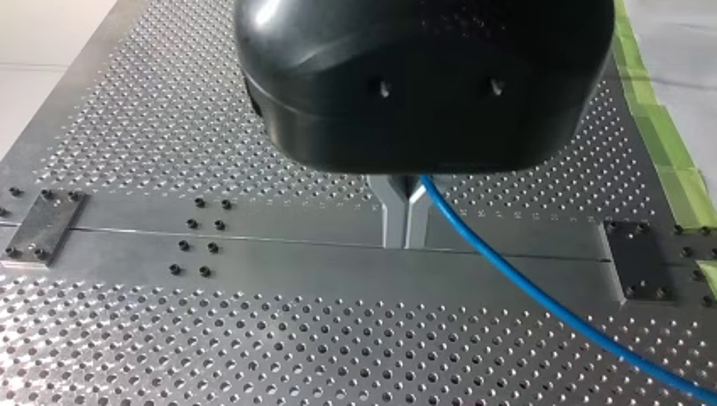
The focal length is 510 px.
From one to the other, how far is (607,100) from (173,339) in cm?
62.0

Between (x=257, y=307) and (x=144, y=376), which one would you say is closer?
(x=144, y=376)

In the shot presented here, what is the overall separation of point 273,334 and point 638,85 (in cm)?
60.9

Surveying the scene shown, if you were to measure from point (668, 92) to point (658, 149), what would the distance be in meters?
0.135

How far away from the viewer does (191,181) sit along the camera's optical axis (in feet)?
1.968

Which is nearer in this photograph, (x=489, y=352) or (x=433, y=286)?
(x=489, y=352)

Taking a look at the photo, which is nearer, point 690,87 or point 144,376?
point 144,376

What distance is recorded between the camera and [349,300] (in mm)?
502

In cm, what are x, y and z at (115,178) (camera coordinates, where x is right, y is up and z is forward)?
(-29.0, 4.7, 60.2)

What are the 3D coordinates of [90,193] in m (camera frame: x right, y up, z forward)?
(-0.311, 0.029, 0.585)

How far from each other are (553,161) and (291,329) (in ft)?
1.230

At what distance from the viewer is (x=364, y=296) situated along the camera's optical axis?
1.655 ft

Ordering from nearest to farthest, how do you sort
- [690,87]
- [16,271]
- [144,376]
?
[144,376], [16,271], [690,87]

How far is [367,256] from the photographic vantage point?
0.536 metres

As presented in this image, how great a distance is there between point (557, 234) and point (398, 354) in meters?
0.226

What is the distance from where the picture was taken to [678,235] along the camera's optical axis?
556mm

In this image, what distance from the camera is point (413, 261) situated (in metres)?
0.532

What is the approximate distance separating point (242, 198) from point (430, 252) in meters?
0.220

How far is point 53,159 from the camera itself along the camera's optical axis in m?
0.620

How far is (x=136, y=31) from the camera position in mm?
802

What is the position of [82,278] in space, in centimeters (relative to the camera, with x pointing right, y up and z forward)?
(-28.1, -5.9, 51.4)

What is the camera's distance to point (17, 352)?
46.3cm

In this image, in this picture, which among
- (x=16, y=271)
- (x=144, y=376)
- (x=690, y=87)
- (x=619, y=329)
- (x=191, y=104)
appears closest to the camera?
(x=144, y=376)
